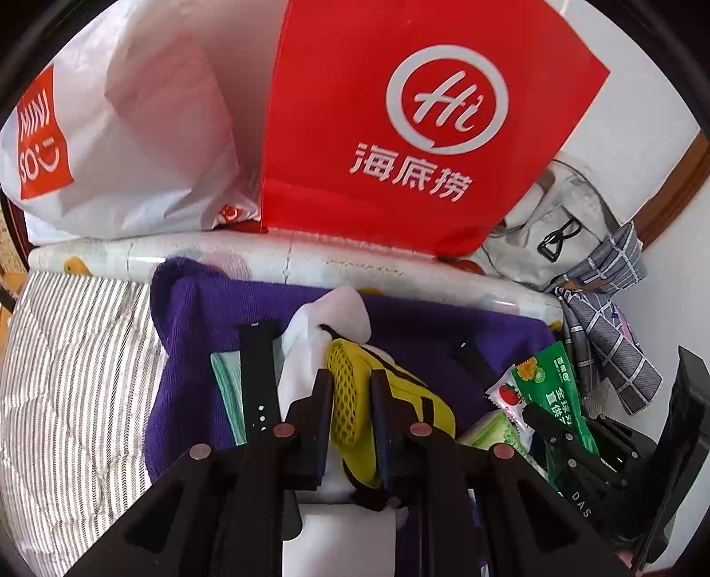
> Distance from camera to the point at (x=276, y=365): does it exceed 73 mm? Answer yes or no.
yes
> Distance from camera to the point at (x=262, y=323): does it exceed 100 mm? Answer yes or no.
yes
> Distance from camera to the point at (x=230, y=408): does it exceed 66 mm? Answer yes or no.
yes
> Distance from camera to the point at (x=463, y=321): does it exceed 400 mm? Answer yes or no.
no
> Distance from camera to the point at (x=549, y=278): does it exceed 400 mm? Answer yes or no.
no
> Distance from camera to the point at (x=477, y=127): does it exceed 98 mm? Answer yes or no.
yes
